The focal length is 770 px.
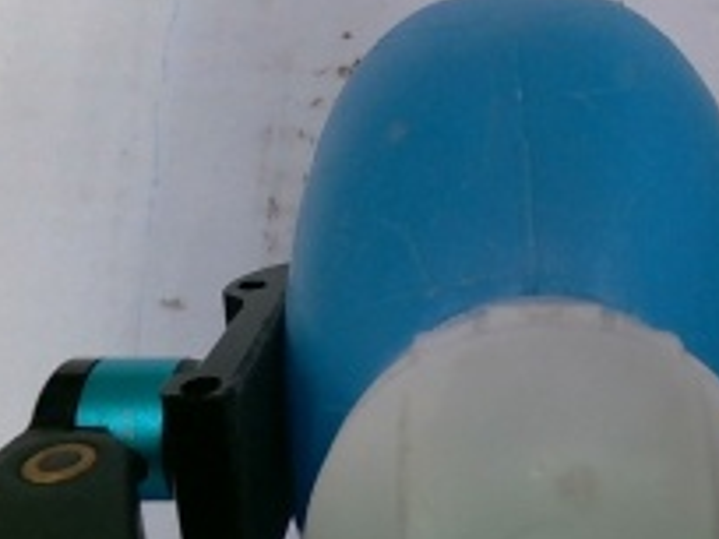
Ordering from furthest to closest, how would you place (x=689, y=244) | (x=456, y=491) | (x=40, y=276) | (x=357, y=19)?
(x=40, y=276)
(x=357, y=19)
(x=689, y=244)
(x=456, y=491)

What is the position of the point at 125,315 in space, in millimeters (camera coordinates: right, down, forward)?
(-75, 15, 257)

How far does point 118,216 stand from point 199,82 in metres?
0.050

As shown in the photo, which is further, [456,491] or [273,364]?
[273,364]

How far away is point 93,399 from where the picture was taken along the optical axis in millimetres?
87

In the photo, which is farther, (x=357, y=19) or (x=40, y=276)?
(x=40, y=276)

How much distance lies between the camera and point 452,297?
7.6 centimetres

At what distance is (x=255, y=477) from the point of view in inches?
3.30

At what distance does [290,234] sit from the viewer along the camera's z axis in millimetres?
247

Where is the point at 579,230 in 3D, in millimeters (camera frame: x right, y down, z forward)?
(22, -4, 76)

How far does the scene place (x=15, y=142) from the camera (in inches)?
10.24

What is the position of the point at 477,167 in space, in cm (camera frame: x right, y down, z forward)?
(1.3, -1.1, 8.1)

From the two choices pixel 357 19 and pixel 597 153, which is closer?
pixel 597 153

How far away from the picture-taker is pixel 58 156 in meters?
0.258

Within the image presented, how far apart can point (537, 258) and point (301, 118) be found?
0.589 feet

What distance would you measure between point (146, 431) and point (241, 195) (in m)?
0.170

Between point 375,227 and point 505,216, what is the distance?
0.048 ft

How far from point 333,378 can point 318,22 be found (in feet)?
0.600

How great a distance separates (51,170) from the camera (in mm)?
259

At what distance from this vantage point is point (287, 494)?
0.093m

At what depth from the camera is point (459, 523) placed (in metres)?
0.053

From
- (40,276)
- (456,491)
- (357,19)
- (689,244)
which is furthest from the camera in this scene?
(40,276)
